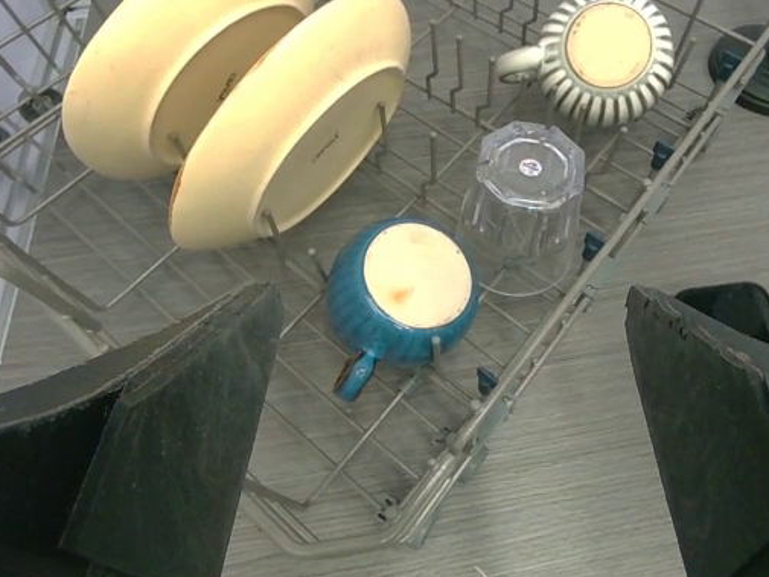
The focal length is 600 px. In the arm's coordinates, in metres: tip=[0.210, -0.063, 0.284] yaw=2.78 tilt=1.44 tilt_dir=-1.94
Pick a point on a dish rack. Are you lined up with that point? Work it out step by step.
Dish rack: at (378, 462)
Where the gripper would land, going straight down: (450, 480)
Gap right in the picture ≈ -0.046 m
Gap up in the picture ≈ 0.011 m
Picture right, in the arm's axes = (cos(yaw), sin(yaw)) = (cos(2.78), sin(2.78)) = (-0.935, 0.354)
Picture up, in the arm's axes = (-sin(yaw), cos(yaw)) = (-0.354, -0.935)
Move = gap right · picture right + gap up · picture up = -0.046 · (-0.935, 0.354) + 0.011 · (-0.354, -0.935) = (0.039, -0.027) m
New position = tip + move = (0.210, -0.063) + (0.039, -0.027) = (0.249, -0.090) m
Length of the move = √(0.039² + (-0.027)²) = 0.047 m
Lined up (within 0.02 m)? 0.047 ≥ 0.02, so no
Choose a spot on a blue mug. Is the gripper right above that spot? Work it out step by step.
Blue mug: at (401, 294)
Where the gripper would land, going straight down: (450, 480)
Gap right in the picture ≈ -0.026 m
Gap up in the picture ≈ 0.072 m
Picture right, in the arm's axes = (cos(yaw), sin(yaw)) = (cos(2.78), sin(2.78)) = (-0.935, 0.354)
Picture up, in the arm's axes = (-sin(yaw), cos(yaw)) = (-0.354, -0.935)
Move = gap right · picture right + gap up · picture up = -0.026 · (-0.935, 0.354) + 0.072 · (-0.354, -0.935) = (-0.001, -0.077) m
New position = tip + move = (0.210, -0.063) + (-0.001, -0.077) = (0.209, -0.140) m
Length of the move = √((-0.001)² + (-0.077)²) = 0.077 m
Lined up (within 0.02 m)? 0.077 ≥ 0.02, so no
